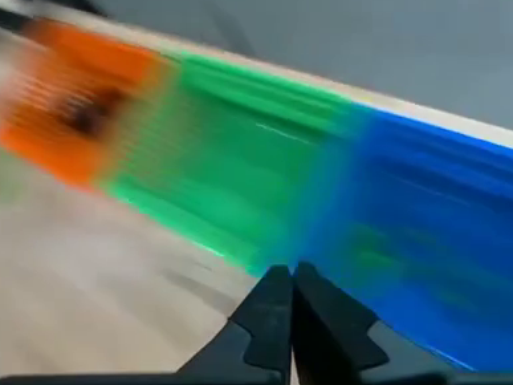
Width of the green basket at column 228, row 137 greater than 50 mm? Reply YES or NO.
YES
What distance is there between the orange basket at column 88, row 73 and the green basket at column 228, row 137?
roughly 172 mm
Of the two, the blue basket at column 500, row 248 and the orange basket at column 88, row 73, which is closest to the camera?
the blue basket
